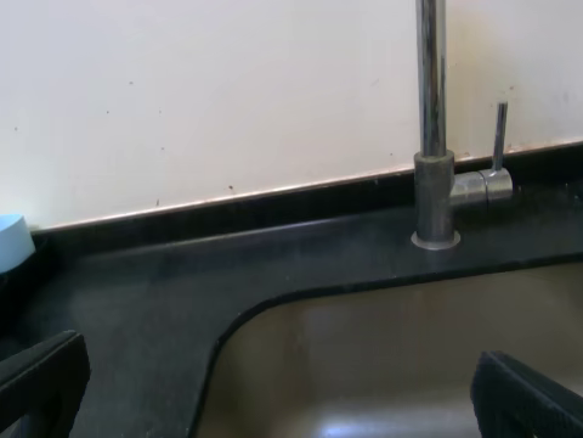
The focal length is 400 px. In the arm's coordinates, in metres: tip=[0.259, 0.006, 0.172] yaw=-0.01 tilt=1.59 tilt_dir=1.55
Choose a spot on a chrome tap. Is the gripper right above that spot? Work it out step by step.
Chrome tap: at (426, 122)
Spot straight below the gripper: below the picture
Offset right in the picture ≈ 0.128 m
Offset up in the picture ≈ 0.309 m
Picture right, in the arm's axes = (cos(yaw), sin(yaw)) = (cos(-0.01), sin(-0.01)) = (1.000, -0.010)
Picture up, in the arm's axes = (-sin(yaw), cos(yaw)) = (0.010, 1.000)
Move = offset right × picture right + offset up × picture up = 0.128 × (1.000, -0.010) + 0.309 × (0.010, 1.000) = (0.131, 0.308) m
Target = tip + move = (0.259, 0.006) + (0.131, 0.308) = (0.390, 0.314) m
Distance to move = √(0.131² + 0.308²) = 0.335 m
Lined up (within 0.02 m)? 0.335 ≥ 0.02, so no
